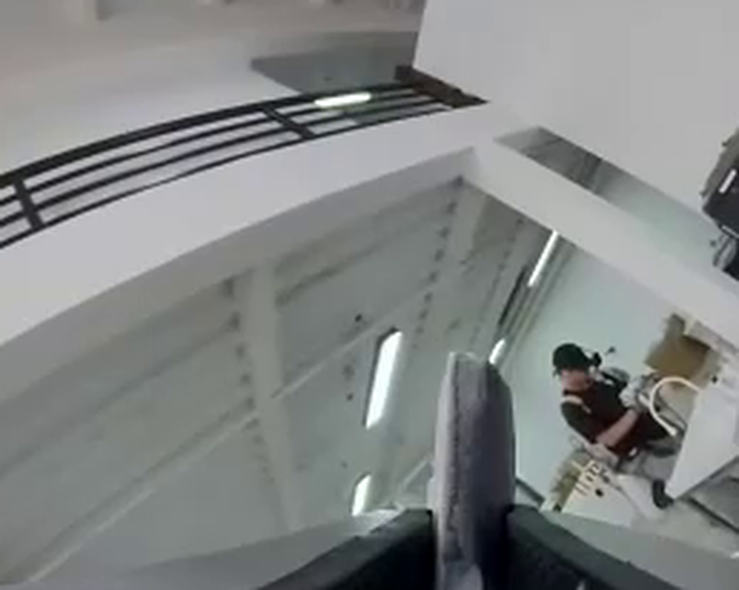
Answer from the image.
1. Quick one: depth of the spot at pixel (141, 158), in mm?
2098 mm
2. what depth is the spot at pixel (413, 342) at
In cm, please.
391.3 cm
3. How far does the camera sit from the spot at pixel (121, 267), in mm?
1311 mm
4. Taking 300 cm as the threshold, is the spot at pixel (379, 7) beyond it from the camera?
yep
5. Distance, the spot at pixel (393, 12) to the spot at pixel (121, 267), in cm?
574.7 cm
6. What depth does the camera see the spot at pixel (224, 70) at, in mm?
3516 mm
